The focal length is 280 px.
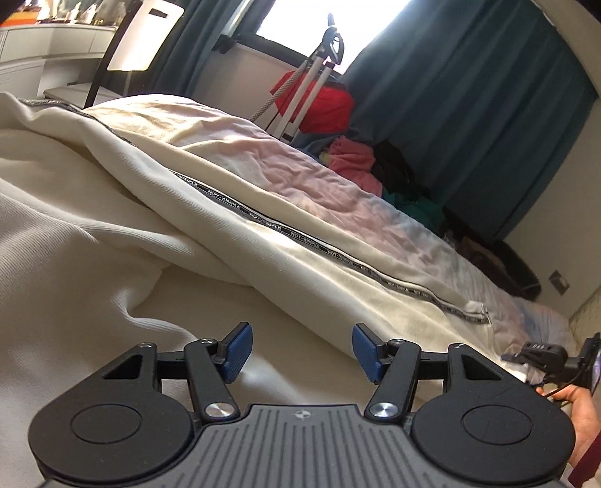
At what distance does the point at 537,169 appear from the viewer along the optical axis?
1.418 metres

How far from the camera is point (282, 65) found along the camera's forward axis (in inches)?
53.55

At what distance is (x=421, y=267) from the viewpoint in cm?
53.7

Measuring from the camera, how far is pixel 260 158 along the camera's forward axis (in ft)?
1.526

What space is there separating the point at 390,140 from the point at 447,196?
1.706 feet

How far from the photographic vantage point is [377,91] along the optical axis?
4.331 ft

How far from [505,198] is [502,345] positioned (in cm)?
158.0

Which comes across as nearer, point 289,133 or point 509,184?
point 289,133

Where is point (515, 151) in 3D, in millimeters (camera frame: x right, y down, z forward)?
(1425, -747, 1398)

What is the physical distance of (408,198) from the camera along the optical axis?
1.309m

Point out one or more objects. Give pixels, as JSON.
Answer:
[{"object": "cream zip-up jacket", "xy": [158, 210]}, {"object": "black lettered zipper tape", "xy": [323, 248]}, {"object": "white chair", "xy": [147, 38]}, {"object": "metal stand", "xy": [312, 83]}]

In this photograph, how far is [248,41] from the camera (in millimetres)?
1293

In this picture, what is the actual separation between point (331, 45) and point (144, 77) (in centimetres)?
116.6

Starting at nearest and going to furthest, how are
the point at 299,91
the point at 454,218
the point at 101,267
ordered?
the point at 101,267
the point at 299,91
the point at 454,218

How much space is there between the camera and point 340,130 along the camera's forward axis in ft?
4.078

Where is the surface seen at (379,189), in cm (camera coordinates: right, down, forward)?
(36.1, -35.4, 130.4)

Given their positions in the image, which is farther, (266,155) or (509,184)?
(509,184)

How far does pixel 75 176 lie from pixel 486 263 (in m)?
1.428
